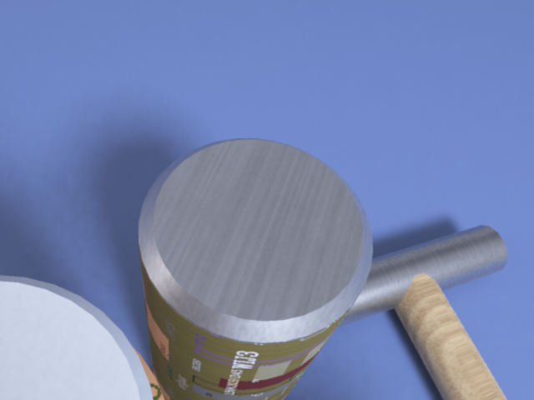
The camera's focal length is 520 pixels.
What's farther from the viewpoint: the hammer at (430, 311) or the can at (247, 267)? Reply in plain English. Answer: The hammer is the farther one.
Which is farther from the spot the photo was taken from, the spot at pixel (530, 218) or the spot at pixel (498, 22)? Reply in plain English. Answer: The spot at pixel (498, 22) is farther.
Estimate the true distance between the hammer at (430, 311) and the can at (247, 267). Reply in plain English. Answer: It's about 14.2 centimeters.
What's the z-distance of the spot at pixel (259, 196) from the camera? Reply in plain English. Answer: Estimated at 14.6 centimeters.
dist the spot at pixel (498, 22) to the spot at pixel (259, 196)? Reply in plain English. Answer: About 37.8 centimeters, straight-line.
